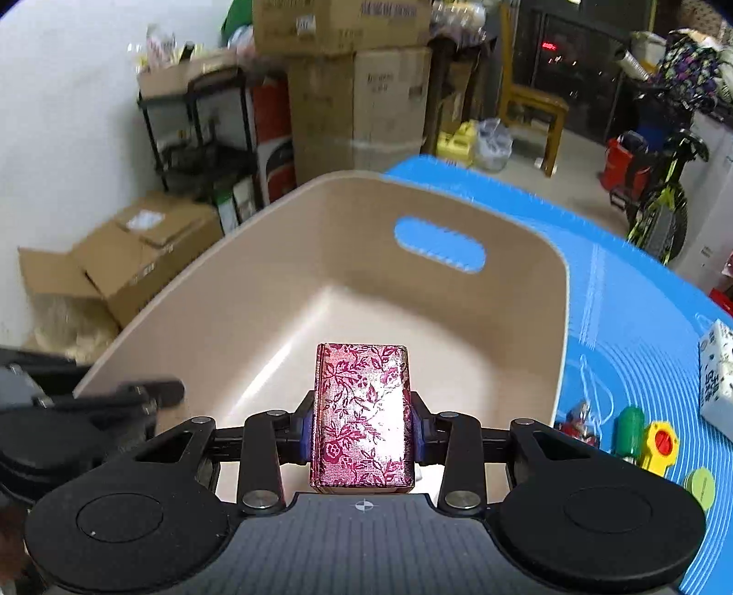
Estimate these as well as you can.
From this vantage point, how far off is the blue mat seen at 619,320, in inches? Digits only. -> 12.8
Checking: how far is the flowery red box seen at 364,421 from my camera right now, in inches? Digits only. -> 4.4
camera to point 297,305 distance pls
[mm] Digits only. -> 298
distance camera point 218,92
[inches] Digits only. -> 28.0
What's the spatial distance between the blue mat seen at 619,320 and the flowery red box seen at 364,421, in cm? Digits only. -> 36.8
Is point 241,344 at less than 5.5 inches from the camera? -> no
